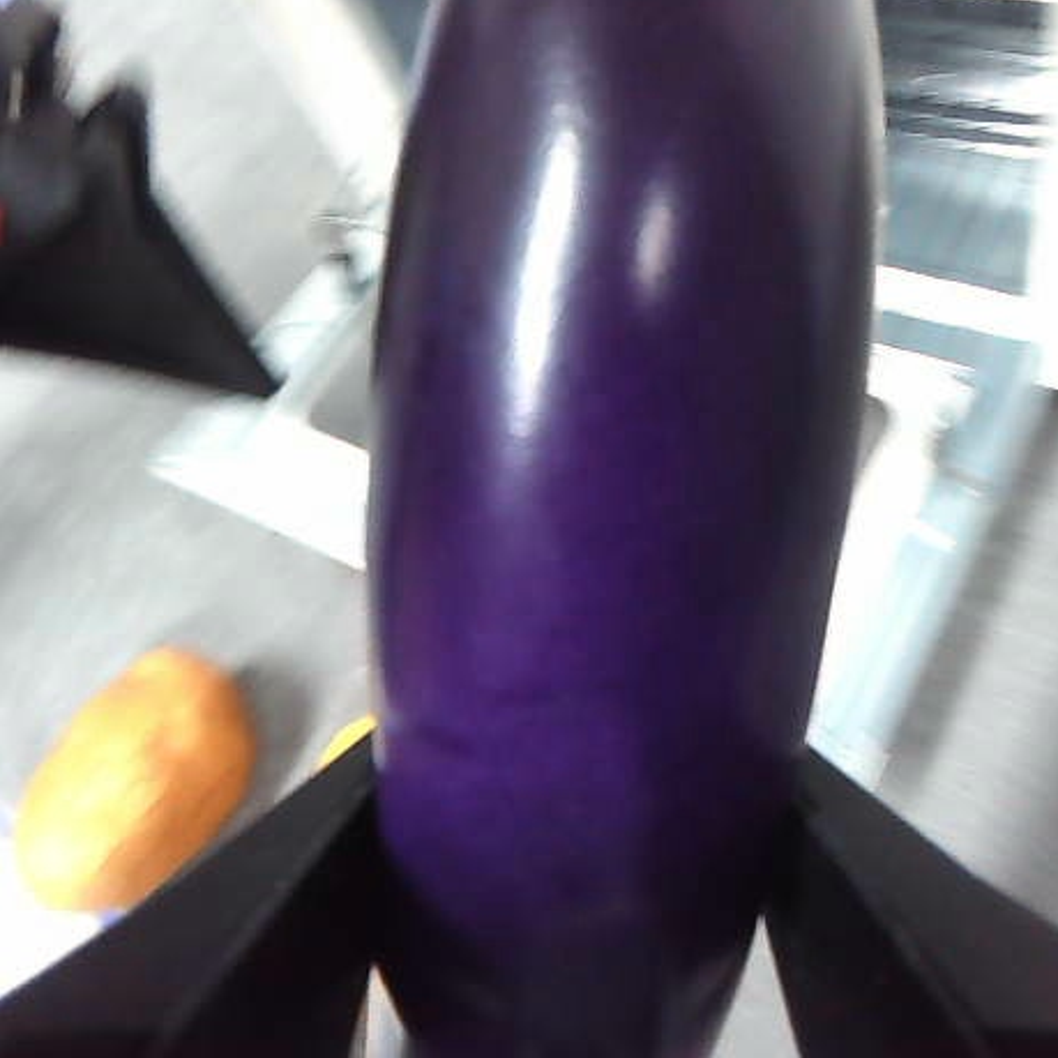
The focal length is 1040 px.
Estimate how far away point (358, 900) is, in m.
0.10
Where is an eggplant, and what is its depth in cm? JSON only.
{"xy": [623, 480], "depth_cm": 7.1}
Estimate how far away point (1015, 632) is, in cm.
33.5
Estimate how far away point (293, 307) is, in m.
0.51
